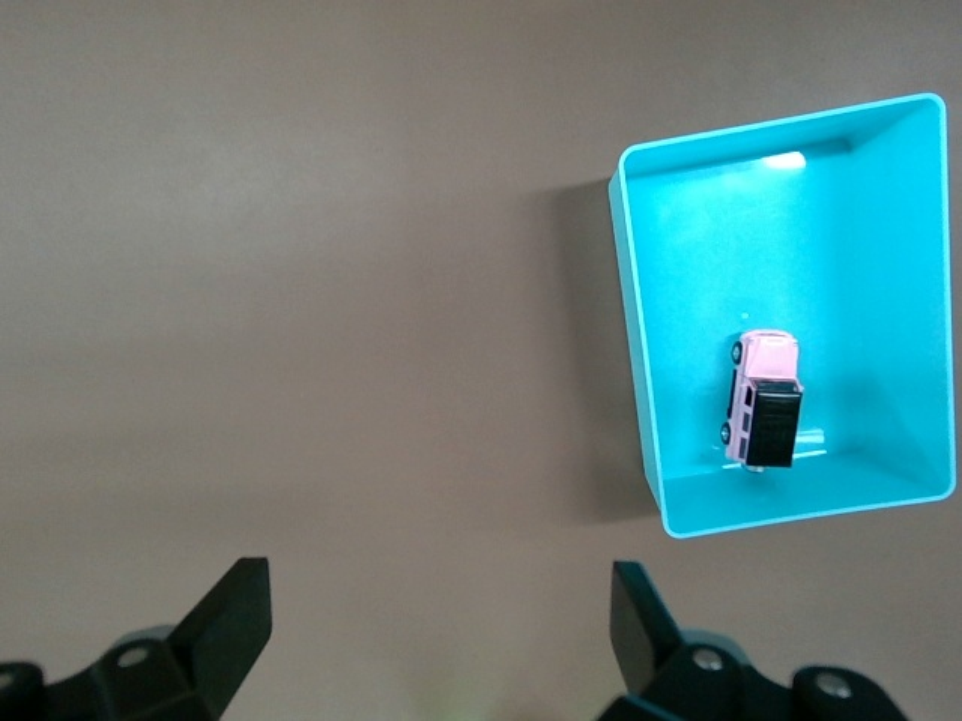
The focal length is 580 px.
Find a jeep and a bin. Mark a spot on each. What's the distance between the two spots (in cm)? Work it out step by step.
Jeep: pixel (761, 398), depth ≈ 51.5 cm
Bin: pixel (638, 346), depth ≈ 49.4 cm
Difference in the image plane ≈ 12.5 cm
Depth difference = 51.5 − 49.4 = 2.1 cm
Distance = √(difference in the image plane² + depth difference²) = √(12.5² + 2.1²) = 12.7 cm
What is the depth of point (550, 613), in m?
0.601
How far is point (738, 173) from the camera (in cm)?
52.7
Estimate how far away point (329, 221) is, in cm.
54.5
